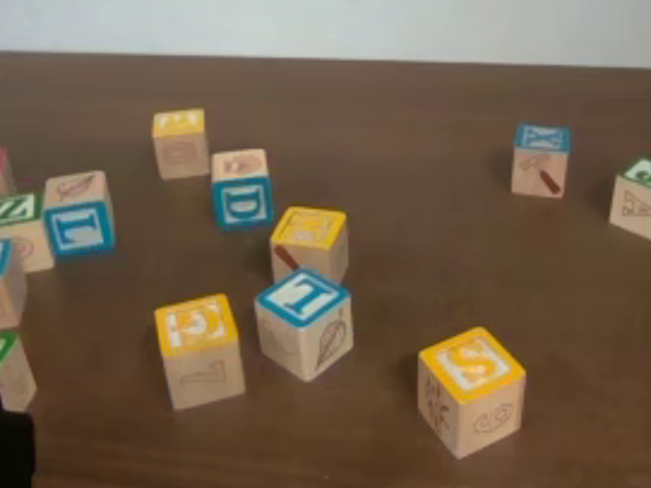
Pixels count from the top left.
1. Guess how far the block near (469, 369) is from the lens.
(A) 202 millimeters
(B) 300 millimeters
(C) 136 millimeters
(D) 445 millimeters
(B)
2. How wide is the block near (469, 369), for grasping purposes?
(A) 86 millimeters
(B) 22 millimeters
(C) 43 millimeters
(D) 170 millimeters
(C)
